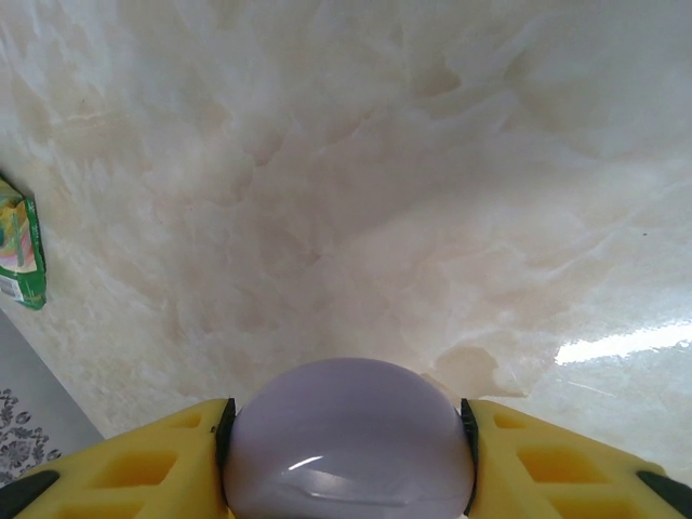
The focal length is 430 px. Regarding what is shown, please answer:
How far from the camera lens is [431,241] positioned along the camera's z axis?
0.146 meters

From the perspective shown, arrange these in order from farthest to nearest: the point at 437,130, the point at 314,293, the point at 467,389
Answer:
the point at 314,293 > the point at 467,389 > the point at 437,130

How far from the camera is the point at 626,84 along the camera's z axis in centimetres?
9.9

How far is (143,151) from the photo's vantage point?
208 mm

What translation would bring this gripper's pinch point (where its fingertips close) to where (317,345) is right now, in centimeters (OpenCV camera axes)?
(-1.5, 0.4, 11.3)

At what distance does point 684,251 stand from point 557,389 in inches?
2.46

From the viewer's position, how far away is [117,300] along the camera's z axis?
30.6cm

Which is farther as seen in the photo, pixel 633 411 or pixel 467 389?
pixel 467 389

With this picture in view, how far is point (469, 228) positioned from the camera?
0.448 ft

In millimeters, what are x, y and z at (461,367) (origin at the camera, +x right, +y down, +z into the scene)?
(45, 40, 165)

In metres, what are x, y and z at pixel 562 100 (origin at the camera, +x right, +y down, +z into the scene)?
(0.055, -0.042, 0.107)

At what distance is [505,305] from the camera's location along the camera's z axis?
0.143 m

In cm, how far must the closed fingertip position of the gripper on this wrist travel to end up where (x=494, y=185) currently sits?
8.0

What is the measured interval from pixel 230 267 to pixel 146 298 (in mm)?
101

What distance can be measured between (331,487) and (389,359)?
0.112 meters

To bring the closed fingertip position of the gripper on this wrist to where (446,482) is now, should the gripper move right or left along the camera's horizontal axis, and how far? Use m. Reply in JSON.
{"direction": "right", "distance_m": 0.017}

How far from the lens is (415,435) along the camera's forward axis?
7.6cm

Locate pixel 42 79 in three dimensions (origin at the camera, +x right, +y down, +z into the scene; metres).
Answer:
(-0.162, -0.099, 0.225)

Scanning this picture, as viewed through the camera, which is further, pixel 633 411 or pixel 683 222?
pixel 633 411

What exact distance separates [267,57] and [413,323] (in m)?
0.111

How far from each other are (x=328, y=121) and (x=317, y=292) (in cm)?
7.5

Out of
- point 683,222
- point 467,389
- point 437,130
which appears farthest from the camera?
point 467,389

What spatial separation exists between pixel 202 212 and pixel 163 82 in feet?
0.193

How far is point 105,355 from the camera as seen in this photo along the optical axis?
0.373 metres

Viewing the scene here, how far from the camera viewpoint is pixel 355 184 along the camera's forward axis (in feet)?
0.497

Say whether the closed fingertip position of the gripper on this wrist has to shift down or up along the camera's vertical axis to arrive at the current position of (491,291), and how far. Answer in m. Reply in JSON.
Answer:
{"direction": "up", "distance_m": 0.026}

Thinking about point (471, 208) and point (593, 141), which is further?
point (471, 208)
